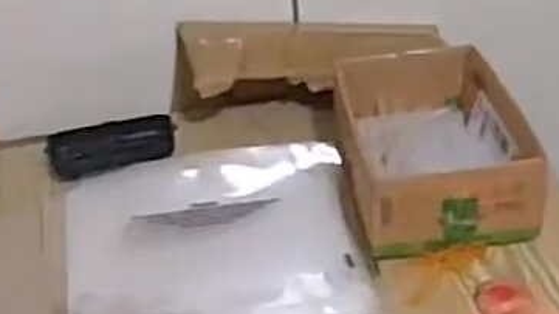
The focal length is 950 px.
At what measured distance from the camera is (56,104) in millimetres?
862

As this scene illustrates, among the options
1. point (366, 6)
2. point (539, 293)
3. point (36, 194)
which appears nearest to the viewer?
point (539, 293)

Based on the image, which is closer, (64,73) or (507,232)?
(507,232)

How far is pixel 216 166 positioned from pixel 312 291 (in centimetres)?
17.5

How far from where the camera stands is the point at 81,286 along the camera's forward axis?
67.1cm

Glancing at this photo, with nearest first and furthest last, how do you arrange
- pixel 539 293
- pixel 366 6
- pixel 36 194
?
pixel 539 293, pixel 36 194, pixel 366 6

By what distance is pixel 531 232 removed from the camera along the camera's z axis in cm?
68.6

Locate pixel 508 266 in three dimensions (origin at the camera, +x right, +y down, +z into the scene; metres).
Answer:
(0.162, 0.077, 0.679)

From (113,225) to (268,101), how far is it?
0.22 metres

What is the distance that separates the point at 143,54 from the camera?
0.87 metres

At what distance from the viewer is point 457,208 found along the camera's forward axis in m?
0.67

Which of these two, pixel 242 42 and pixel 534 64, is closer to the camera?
pixel 242 42

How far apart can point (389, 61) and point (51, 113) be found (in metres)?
0.31

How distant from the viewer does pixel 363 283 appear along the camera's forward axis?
2.186 feet

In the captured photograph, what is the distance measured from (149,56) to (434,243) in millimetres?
333

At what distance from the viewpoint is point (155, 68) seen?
87.3cm

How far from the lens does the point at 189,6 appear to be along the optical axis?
85.5 centimetres

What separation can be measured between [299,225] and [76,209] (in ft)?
0.60

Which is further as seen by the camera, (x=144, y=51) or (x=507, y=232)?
(x=144, y=51)

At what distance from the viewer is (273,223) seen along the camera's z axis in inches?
28.02

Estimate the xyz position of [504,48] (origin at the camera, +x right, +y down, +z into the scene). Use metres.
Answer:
(0.230, -0.112, 0.981)

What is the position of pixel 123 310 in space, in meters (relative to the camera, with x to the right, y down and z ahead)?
(-0.109, 0.106, 0.656)

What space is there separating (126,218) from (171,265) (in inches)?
2.75
